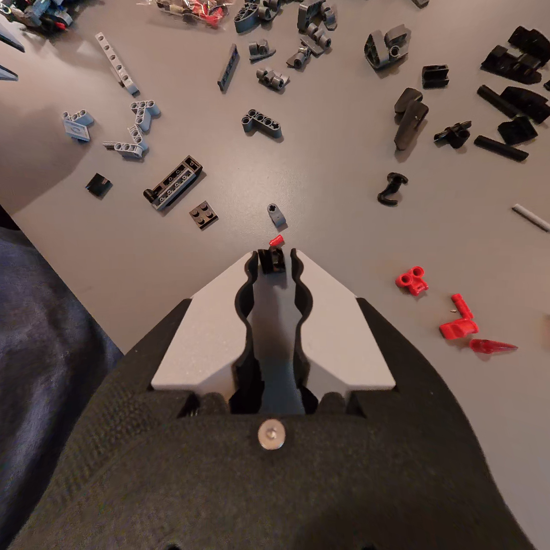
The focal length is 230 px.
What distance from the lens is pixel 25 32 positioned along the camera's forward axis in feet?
0.84

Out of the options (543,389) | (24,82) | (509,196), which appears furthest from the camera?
(24,82)

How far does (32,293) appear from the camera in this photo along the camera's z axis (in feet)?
0.57

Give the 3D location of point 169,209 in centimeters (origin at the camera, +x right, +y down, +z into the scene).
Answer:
(-8.3, -5.2, 18.2)

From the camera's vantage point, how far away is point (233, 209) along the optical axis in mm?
174

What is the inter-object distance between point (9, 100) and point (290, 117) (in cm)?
29.3

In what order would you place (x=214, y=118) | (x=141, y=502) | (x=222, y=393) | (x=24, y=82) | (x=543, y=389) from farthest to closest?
(x=24, y=82) > (x=214, y=118) > (x=543, y=389) > (x=222, y=393) > (x=141, y=502)

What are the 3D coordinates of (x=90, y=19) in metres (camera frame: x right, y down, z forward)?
(-0.197, -0.272, 0.246)

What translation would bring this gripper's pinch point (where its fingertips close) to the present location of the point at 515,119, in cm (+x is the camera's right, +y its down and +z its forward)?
(15.9, -8.8, 0.0)

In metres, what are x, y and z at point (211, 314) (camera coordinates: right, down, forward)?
(-0.024, 0.015, 0.085)

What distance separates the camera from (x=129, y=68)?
0.728 feet

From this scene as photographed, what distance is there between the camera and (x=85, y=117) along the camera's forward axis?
207 millimetres

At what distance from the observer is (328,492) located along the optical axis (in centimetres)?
4.2

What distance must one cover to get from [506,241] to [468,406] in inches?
3.96

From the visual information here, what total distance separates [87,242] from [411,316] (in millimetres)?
245

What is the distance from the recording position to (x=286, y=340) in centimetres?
14.9

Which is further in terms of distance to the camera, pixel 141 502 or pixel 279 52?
pixel 279 52

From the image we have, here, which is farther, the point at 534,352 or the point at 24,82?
the point at 24,82

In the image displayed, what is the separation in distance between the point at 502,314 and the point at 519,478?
8.3cm

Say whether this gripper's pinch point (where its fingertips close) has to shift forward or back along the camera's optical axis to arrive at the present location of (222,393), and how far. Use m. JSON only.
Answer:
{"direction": "back", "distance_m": 0.084}

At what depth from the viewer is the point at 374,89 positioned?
0.18m

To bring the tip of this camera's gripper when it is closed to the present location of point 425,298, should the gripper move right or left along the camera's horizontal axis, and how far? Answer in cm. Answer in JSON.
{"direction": "right", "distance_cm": 9.2}

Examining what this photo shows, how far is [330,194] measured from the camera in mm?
166

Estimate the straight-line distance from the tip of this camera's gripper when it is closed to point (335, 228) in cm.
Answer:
4.6

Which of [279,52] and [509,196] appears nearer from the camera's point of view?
[509,196]

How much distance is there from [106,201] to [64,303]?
3.56 inches

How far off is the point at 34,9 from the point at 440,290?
449 mm
